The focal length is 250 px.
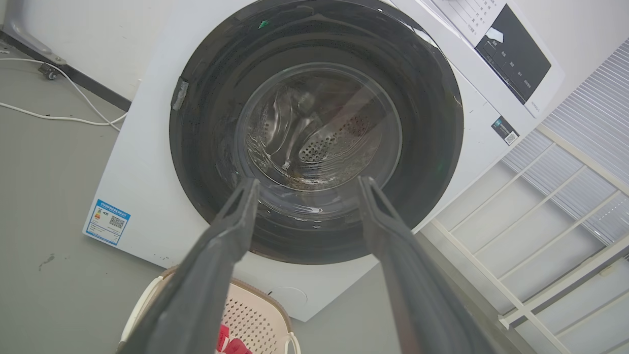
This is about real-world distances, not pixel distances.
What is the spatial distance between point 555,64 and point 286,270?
2.282 ft

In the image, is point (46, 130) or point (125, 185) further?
point (46, 130)

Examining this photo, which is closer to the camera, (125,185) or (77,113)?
(125,185)

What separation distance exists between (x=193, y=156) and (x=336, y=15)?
0.315m

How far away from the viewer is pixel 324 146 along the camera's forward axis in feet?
1.681

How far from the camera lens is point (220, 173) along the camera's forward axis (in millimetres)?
456

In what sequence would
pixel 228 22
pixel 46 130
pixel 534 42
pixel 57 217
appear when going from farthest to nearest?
pixel 46 130 → pixel 57 217 → pixel 534 42 → pixel 228 22

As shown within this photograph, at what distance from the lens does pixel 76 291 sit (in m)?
0.471

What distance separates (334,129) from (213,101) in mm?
225

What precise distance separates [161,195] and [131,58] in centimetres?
71.0

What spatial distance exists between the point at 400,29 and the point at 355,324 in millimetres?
912

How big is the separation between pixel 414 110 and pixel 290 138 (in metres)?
0.234

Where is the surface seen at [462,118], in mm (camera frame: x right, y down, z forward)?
(239, -96, 400)

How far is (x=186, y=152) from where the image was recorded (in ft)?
1.358

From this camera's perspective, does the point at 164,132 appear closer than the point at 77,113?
Yes

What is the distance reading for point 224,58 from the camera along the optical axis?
1.155ft

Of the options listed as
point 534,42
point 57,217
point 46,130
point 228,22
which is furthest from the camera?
point 46,130

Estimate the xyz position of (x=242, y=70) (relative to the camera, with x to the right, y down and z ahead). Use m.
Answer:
(-0.110, -0.162, 0.372)

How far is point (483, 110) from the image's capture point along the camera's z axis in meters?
0.444

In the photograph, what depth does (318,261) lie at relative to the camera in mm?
542

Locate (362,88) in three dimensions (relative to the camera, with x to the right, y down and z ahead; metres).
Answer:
(0.081, -0.151, 0.419)

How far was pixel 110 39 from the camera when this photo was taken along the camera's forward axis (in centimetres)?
83.1

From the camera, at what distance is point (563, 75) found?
440mm
